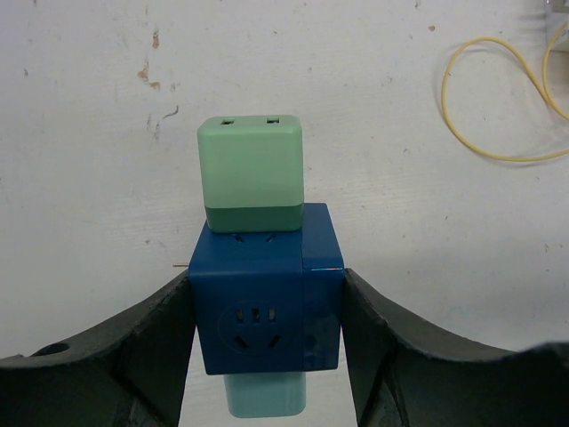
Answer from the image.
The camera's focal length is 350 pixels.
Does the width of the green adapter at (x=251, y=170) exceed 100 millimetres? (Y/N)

N

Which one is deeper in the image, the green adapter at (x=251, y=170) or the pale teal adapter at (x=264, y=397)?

The pale teal adapter

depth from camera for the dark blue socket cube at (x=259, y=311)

About 131 millimetres

